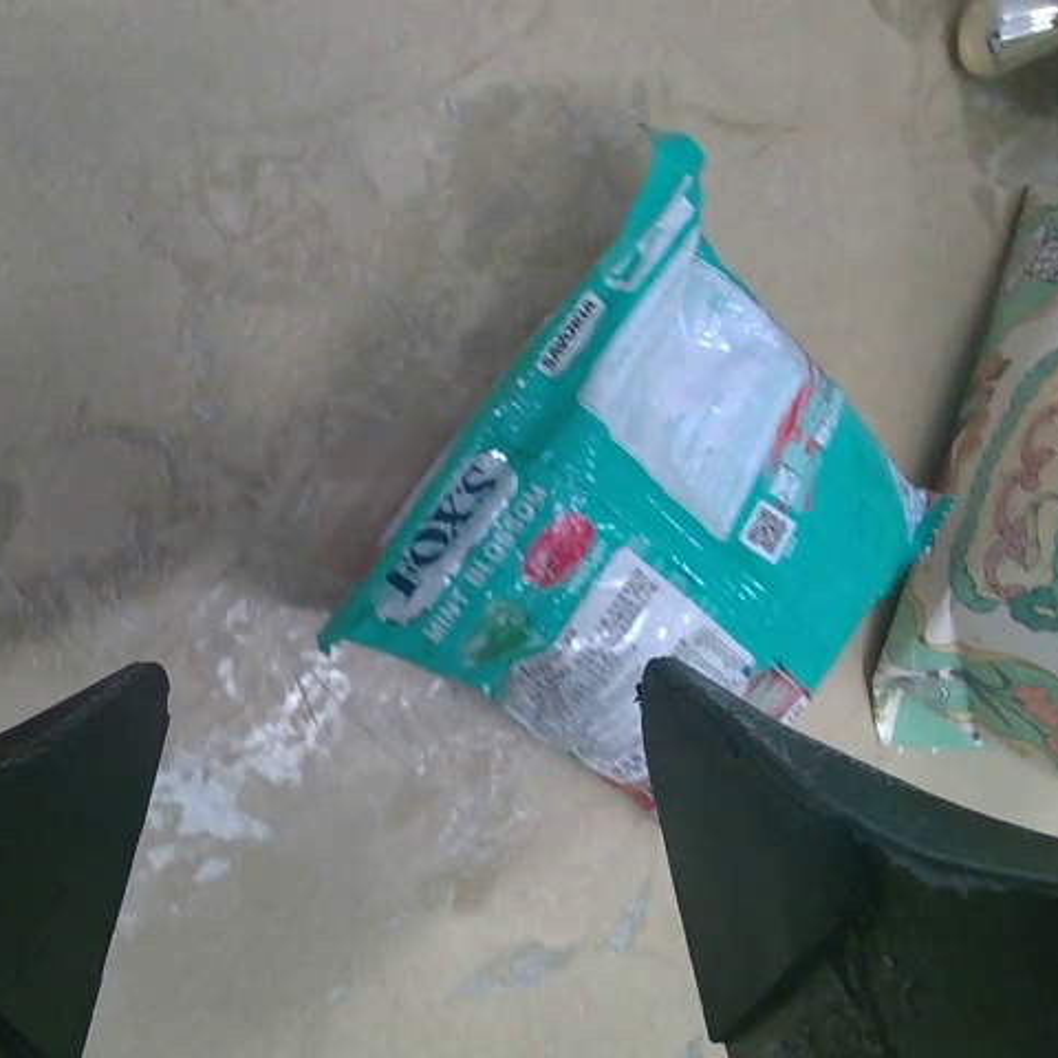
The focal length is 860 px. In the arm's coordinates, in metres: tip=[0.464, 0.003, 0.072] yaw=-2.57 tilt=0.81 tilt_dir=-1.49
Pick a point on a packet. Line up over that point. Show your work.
Packet: at (660, 508)
Spot straight below the gripper: (329, 632)
Gap right in the picture ≈ 0.075 m
Gap up in the picture ≈ 0.026 m
Picture right, in the arm's axes = (cos(yaw), sin(yaw)) = (cos(-2.57), sin(-2.57)) = (-0.841, -0.541)
Picture up, in the arm's axes = (-sin(yaw), cos(yaw)) = (0.541, -0.841)
Move = gap right * picture right + gap up * picture up = 0.075 * (-0.841, -0.541) + 0.026 * (0.541, -0.841) = (-0.049, -0.062) m
New position = tip + move = (0.464, 0.003) + (-0.049, -0.062) = (0.415, -0.059) m
Distance to move = sqrt((-0.049)^2 + (-0.062)^2) = 0.079 m
Lined up to begin with (within 0.02 m)? 0.079 >= 0.02, so no
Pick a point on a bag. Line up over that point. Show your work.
Bag: at (1034, 598)
Spot straight below the gripper: (329, 632)
Gap right in the picture ≈ 0.198 m
Gap up in the picture ≈ -0.004 m
Picture right, in the arm's axes = (cos(yaw), sin(yaw)) = (cos(-2.57), sin(-2.57)) = (-0.841, -0.541)
Picture up, in the arm's axes = (-sin(yaw), cos(yaw)) = (0.541, -0.841)
Move = gap right * picture right + gap up * picture up = 0.198 * (-0.841, -0.541) + (-0.004) * (0.541, -0.841) = (-0.169, -0.104) m
New position = tip + move = (0.464, 0.003) + (-0.169, -0.104) = (0.295, -0.101) m
Distance to move = sqrt((-0.169)^2 + (-0.104)^2) = 0.198 m
Lined up to begin with (within 0.02 m)? 0.198 >= 0.02, so no
